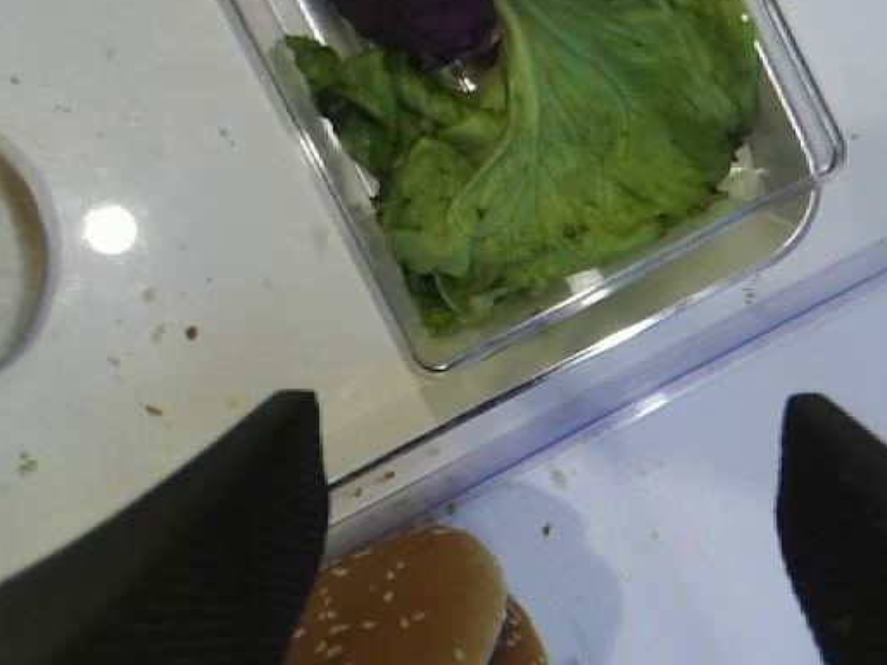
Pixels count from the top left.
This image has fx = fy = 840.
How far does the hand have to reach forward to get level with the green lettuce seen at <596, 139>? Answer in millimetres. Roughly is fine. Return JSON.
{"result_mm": 145}
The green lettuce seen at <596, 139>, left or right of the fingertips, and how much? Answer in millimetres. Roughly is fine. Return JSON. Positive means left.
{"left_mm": -14}
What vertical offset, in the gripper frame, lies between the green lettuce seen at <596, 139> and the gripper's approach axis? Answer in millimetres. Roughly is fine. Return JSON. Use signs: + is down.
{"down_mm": -5}
